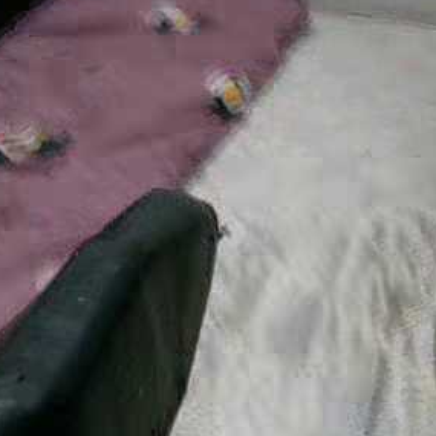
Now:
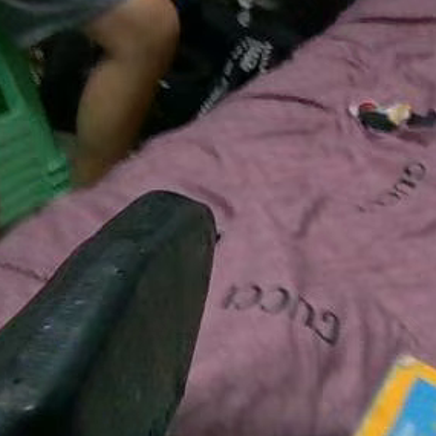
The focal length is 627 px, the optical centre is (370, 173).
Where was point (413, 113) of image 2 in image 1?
[44, 141]
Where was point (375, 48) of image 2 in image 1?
[37, 65]
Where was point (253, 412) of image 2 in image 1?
out of view
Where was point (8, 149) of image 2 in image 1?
out of view
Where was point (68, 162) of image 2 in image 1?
out of view
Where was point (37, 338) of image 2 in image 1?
on the gripper
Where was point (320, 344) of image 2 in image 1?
out of view
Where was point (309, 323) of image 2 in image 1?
out of view
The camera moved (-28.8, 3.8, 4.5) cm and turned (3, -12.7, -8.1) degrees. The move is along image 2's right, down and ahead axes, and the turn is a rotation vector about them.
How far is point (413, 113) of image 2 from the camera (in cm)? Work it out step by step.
In image 1: (44, 141)
Lens distortion: small
Without the rotation = (44, 141) rotated by (-3, 12.7, 8.1) degrees = (210, 143)
Shift in x = 210 - 413 = -203 px
Pixels from centre = 210 - 370 = -160 px
Depth = (focal length · move right - pixels from centre · move ahead) / shift = (627 · (-28.8) - (-160) · 4.5) / (-203) = (-18057.6 - (-720)) / (-203) = -17337.6 / (-203) = 85.4 cm
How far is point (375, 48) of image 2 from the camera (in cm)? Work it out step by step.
In image 1: (37, 65)
Lens distortion: small
Without the rotation = (37, 65) rotated by (-3, 12.7, 8.1) degrees = (215, 74)
Shift in x = 215 - 375 = -160 px
Pixels from centre = 215 - 370 = -155 px
Depth = (focal length · move right - pixels from centre · move ahead) / shift = (627 · (-28.8) - (-155) · 4.5) / (-160) = (-18057.6 - (-697.5)) / (-160) = -17360.1 / (-160) = 108.5 cm
